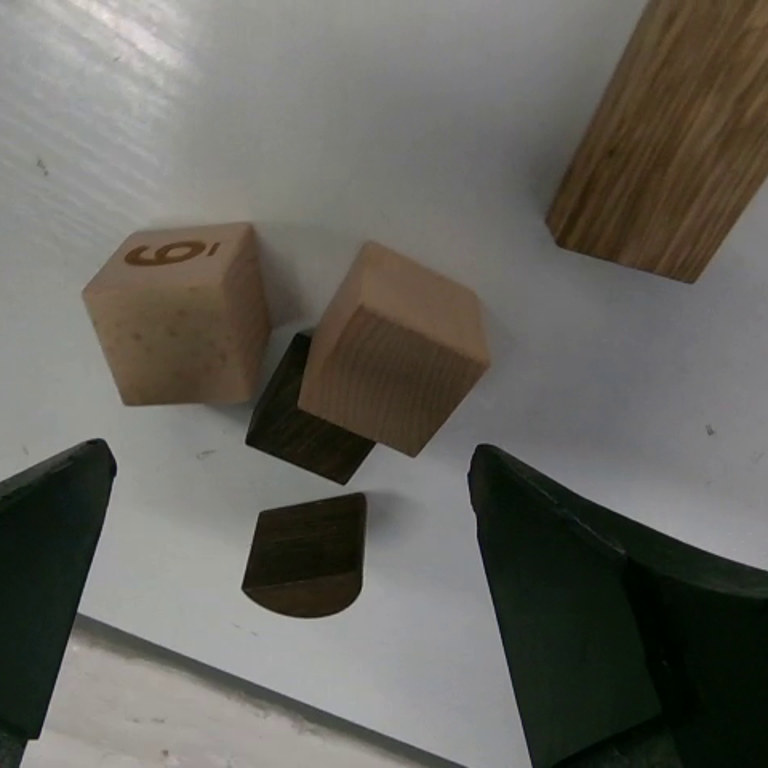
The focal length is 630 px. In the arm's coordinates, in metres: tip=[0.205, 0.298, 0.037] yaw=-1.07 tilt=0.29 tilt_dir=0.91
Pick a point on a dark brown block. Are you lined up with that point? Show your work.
Dark brown block: at (306, 429)
Going straight down, the gripper lands at: (295, 427)
Gap right in the picture ≈ 0.002 m
Gap up in the picture ≈ 0.000 m
Picture right, in the arm's axes = (cos(yaw), sin(yaw)) = (cos(-1.07), sin(-1.07)) = (0.480, -0.877)
Picture up, in the arm's axes = (-sin(yaw), cos(yaw)) = (0.877, 0.480)
Move = gap right × picture right + gap up × picture up = 0.002 × (0.480, -0.877) + 0.000 × (0.877, 0.480) = (0.001, -0.002) m
New position = tip + move = (0.205, 0.298) + (0.001, -0.002) = (0.206, 0.296) m
Distance to move = √(0.001² + (-0.002)²) = 0.002 m
Lined up (within 0.02 m)? 0.002 < 0.02, so yes
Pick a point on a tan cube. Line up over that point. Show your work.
Tan cube: at (394, 346)
Going straight down, the gripper lands at: (295, 427)
Gap right in the picture ≈ 0.022 m
Gap up in the picture ≈ 0.035 m
Picture right, in the arm's axes = (cos(yaw), sin(yaw)) = (cos(-1.07), sin(-1.07)) = (0.480, -0.877)
Picture up, in the arm's axes = (-sin(yaw), cos(yaw)) = (0.877, 0.480)
Move = gap right × picture right + gap up × picture up = 0.022 × (0.480, -0.877) + 0.035 × (0.877, 0.480) = (0.041, -0.002) m
New position = tip + move = (0.205, 0.298) + (0.041, -0.002) = (0.246, 0.296) m
Distance to move = √(0.041² + (-0.002)²) = 0.041 m
Lined up before the move (within 0.02 m)? 0.041 ≥ 0.02, so no
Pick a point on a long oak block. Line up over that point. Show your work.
Long oak block: at (690, 120)
Going straight down, the gripper lands at: (295, 427)
Gap right in the picture ≈ 0.071 m
Gap up in the picture ≈ 0.075 m
Picture right, in the arm's axes = (cos(yaw), sin(yaw)) = (cos(-1.07), sin(-1.07)) = (0.480, -0.877)
Picture up, in the arm's axes = (-sin(yaw), cos(yaw)) = (0.877, 0.480)
Move = gap right × picture right + gap up × picture up = 0.071 × (0.480, -0.877) + 0.075 × (0.877, 0.480) = (0.100, -0.026) m
New position = tip + move = (0.205, 0.298) + (0.100, -0.026) = (0.305, 0.272) m
Distance to move = √(0.100² + (-0.026)²) = 0.103 m
Lined up before the move (within 0.02 m)? 0.103 ≥ 0.02, so no
